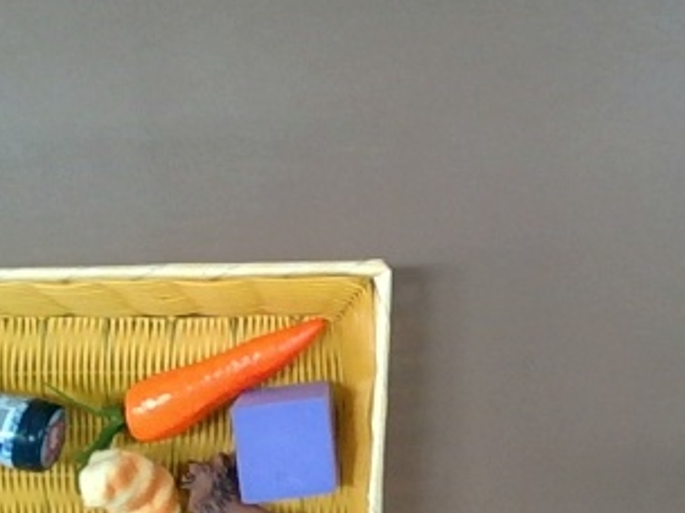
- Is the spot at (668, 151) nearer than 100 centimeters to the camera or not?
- yep
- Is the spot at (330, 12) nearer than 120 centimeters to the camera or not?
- yep
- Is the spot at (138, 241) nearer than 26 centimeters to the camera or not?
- nope
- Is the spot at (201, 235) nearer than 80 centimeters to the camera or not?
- yep
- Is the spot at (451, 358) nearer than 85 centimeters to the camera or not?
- yep
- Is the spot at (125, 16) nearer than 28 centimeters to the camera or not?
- nope
